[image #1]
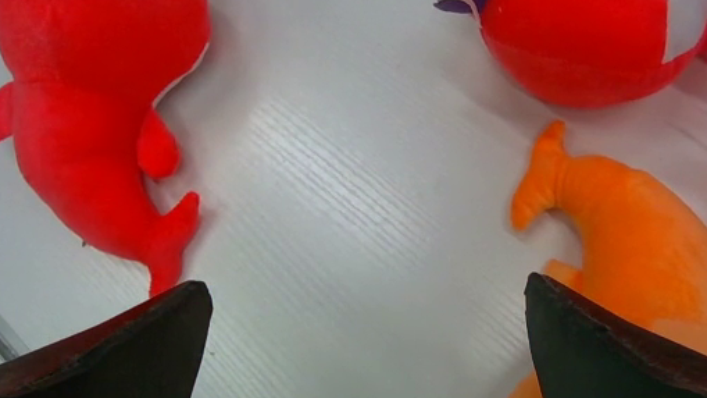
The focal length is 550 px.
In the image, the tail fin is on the left.
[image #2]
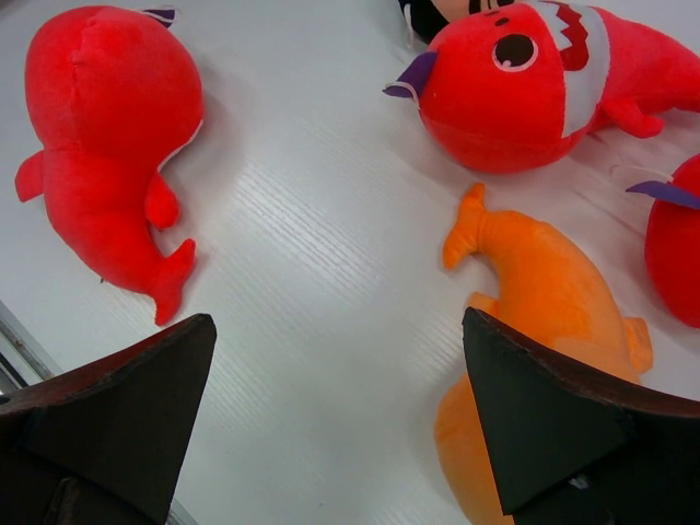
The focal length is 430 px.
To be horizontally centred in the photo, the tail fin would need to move right.
